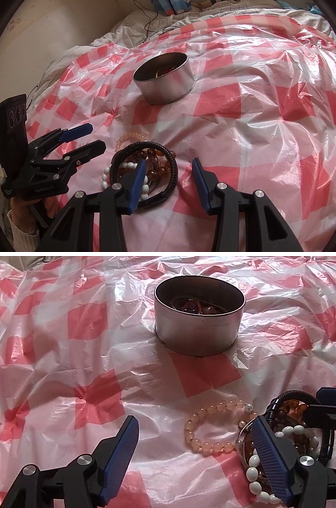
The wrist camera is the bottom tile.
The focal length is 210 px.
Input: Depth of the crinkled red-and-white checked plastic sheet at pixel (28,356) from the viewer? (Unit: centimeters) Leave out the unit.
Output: 19.9
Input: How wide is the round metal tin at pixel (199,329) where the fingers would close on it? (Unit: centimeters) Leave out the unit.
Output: 8.8
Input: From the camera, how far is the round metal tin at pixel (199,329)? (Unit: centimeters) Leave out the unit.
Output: 18.9
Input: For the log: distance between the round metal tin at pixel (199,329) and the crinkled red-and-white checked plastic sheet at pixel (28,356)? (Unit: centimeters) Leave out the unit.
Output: 21.5
